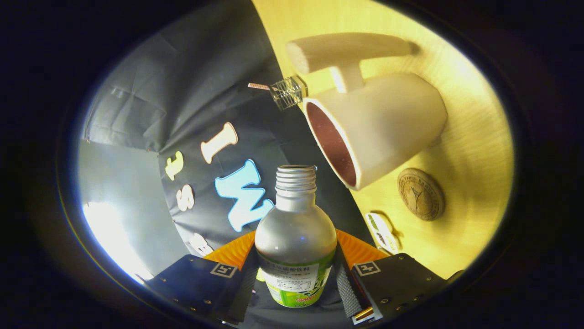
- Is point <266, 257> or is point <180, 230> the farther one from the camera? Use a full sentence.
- From the camera's viewpoint, the farther of point <266, 257> and point <180, 230> is point <180, 230>.
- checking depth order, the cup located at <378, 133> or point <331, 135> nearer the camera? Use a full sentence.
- Between the cup located at <378, 133> and point <331, 135>, the lens is nearest to the cup located at <378, 133>.
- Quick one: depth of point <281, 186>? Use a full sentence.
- Point <281, 186> is at a depth of 9.8 centimeters.
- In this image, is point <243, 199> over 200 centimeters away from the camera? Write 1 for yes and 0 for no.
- 0
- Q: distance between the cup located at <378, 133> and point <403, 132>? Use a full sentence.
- Going straight from the cup located at <378, 133> to point <403, 132> covers 2.2 centimeters.
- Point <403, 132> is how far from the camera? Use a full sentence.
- The distance between the lens and point <403, 132> is 7.3 centimeters.
